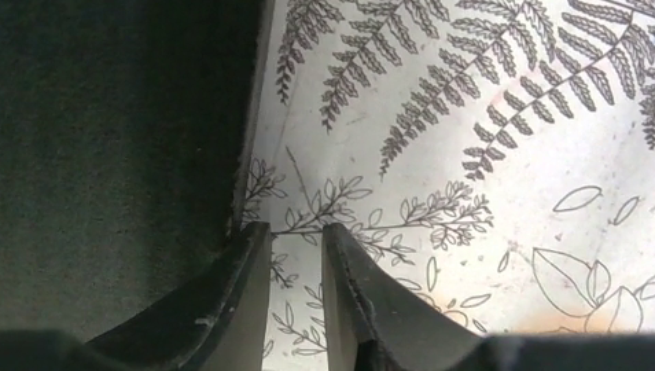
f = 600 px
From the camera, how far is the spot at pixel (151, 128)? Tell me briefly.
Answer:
Around 4.5 inches.
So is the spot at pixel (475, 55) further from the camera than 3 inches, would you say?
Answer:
yes
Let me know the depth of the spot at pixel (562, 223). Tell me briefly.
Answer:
Looks like 6.1 inches.
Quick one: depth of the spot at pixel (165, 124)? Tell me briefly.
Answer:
Approximately 4.4 inches.
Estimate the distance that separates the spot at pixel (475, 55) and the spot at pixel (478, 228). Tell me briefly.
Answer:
Looks like 1.7 inches.
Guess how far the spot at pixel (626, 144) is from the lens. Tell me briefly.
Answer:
Close to 5.9 inches.
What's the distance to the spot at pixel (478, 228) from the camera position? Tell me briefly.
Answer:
It's roughly 6.1 inches from the lens.
